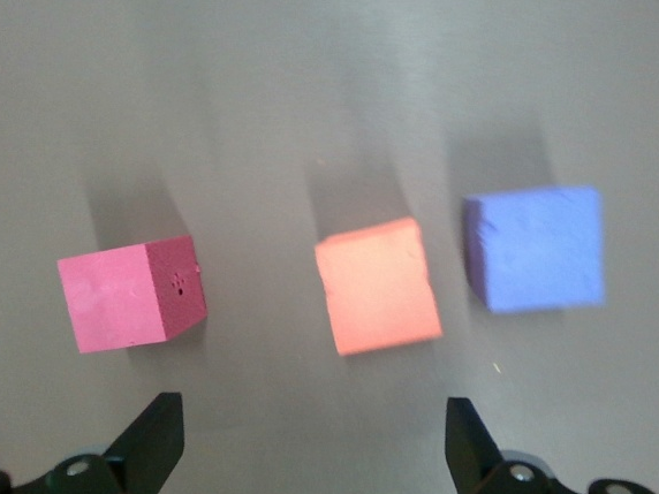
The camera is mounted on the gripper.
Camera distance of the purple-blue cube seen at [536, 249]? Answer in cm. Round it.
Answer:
23cm
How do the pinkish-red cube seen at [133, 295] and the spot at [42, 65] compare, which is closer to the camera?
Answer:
The pinkish-red cube seen at [133, 295]
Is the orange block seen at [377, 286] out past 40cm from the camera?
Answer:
No
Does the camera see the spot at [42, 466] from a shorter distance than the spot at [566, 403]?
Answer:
No
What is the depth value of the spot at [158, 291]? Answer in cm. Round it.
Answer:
27cm
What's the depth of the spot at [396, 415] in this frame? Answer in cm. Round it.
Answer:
31cm
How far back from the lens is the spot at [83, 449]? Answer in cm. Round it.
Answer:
35cm
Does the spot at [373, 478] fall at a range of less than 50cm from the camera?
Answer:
Yes
